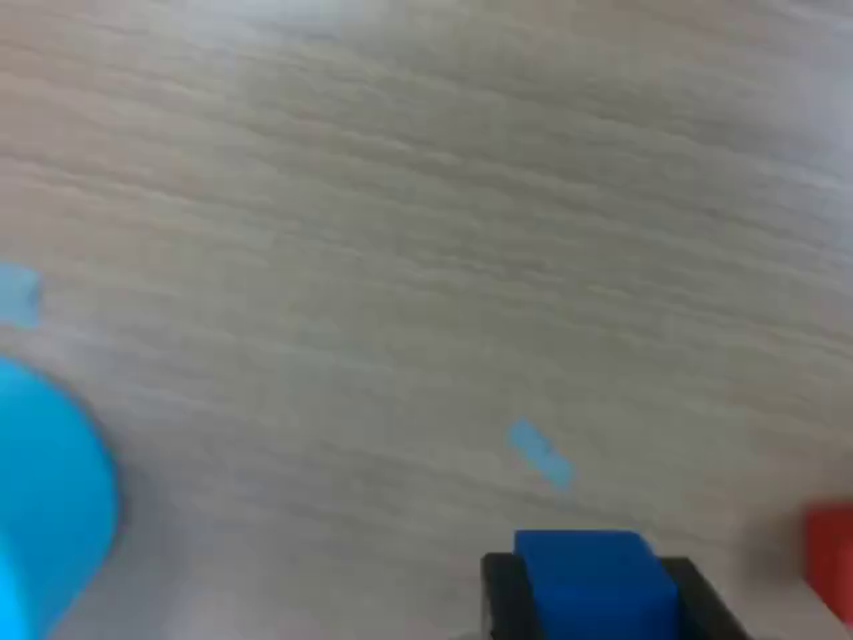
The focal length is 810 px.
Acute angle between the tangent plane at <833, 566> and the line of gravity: 1°
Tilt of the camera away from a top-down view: 15°
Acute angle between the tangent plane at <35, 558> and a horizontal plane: 80°
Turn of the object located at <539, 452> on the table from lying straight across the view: 46°
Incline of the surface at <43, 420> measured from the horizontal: 82°
